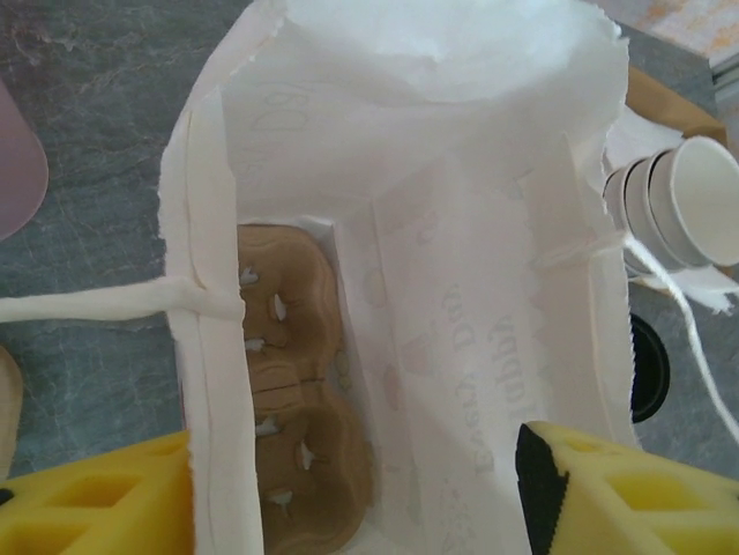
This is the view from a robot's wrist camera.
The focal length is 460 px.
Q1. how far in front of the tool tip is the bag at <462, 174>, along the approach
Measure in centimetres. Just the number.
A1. 11.0

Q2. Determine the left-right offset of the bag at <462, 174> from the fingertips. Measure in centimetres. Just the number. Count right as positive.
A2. 3.6

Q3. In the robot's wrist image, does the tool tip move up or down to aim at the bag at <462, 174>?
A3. up

